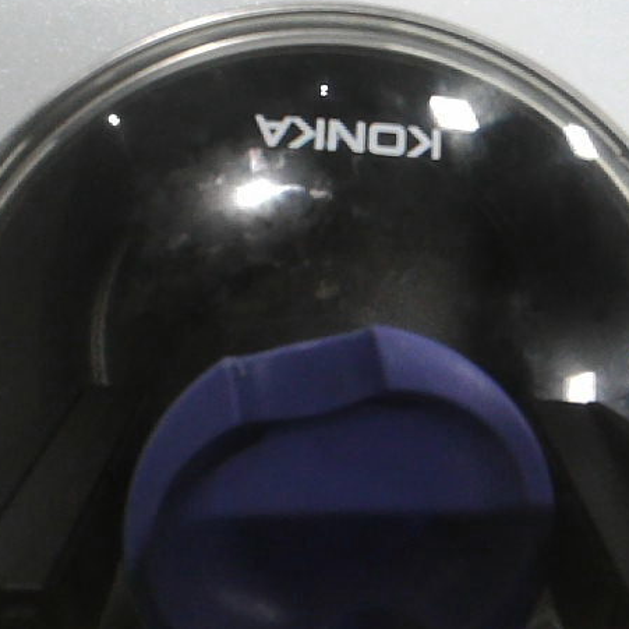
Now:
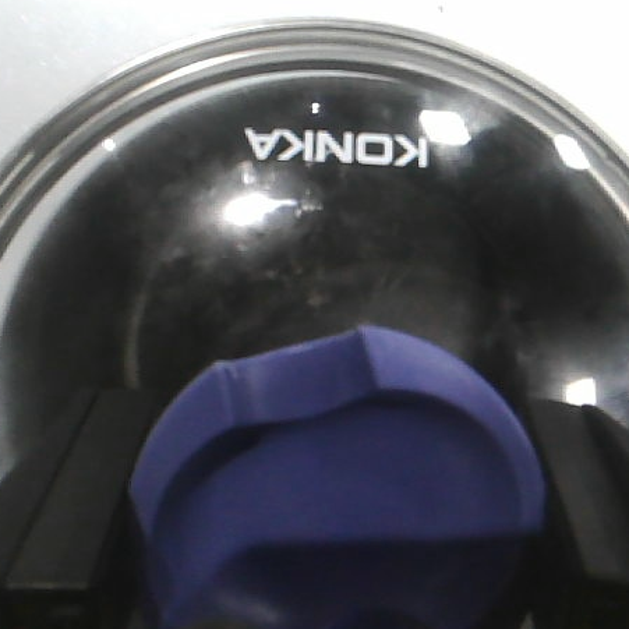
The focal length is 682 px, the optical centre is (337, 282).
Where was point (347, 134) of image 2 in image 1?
[360, 123]
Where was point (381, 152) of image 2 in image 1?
[394, 143]
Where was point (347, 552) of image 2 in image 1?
moved
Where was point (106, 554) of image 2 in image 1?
on the gripper
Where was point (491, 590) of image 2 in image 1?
moved
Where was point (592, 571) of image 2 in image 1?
on the gripper
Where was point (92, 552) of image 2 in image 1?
on the gripper
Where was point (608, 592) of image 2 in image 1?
on the gripper
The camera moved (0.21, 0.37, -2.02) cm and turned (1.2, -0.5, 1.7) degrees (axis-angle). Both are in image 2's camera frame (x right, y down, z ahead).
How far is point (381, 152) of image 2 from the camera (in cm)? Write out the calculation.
In image 1: (394, 143)
Lens distortion: small
With the camera's turn undone = (394, 143) rotated by (-1.2, 0.5, -1.7) degrees = (396, 156)
Parallax in x = 396 - 381 = 15 px
Pixels from centre = 396 - 337 = 59 px
Depth = (focal length * move right - pixels from centre * move ahead) / parallax = (682 * 0.21 - 59 * (-2.02)) / 15 = (143.22 - (-119.18)) / 15 = 262.4 / 15 = 17.5 cm
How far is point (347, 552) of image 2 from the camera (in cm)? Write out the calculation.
In image 1: it moved, so can't triangulate
Estimated depth: about 8.3 cm
